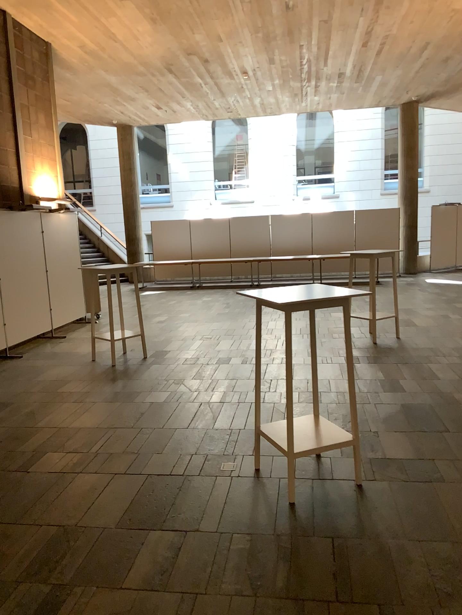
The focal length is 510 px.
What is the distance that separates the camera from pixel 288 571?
2.34m

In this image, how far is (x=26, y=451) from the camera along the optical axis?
3.72m

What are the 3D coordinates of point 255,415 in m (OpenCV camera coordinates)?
(0.16, 0.73, 3.26)

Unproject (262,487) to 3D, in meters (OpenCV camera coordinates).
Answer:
(0.20, 1.14, 3.12)

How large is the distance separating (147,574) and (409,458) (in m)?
1.87

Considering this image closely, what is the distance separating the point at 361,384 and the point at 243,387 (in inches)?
44.6

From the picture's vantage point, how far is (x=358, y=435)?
3.76 metres

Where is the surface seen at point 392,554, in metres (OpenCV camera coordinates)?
(0.77, 1.21, 2.43)

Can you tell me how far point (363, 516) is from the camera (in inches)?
108

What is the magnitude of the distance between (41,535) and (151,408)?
189cm

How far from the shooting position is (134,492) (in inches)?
122

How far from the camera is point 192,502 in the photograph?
9.78 ft

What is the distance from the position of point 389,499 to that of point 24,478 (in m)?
2.28

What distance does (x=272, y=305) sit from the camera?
2.93m

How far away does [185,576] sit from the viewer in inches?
92.1

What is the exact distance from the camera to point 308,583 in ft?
7.41
